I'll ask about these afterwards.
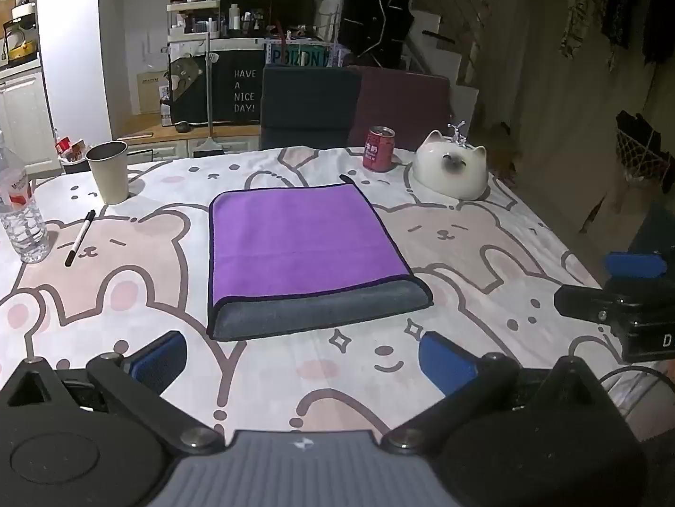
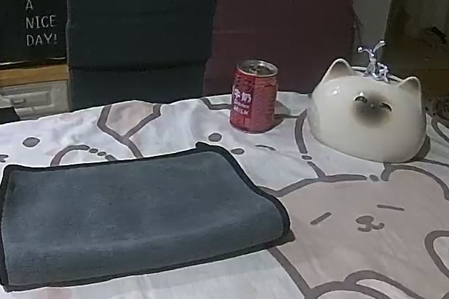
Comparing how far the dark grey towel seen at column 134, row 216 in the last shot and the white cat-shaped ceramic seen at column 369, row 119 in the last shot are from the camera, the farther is the white cat-shaped ceramic.
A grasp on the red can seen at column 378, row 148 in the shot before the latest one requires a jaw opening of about 6.4 cm.
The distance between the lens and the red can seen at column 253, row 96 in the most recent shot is 72.7 cm.
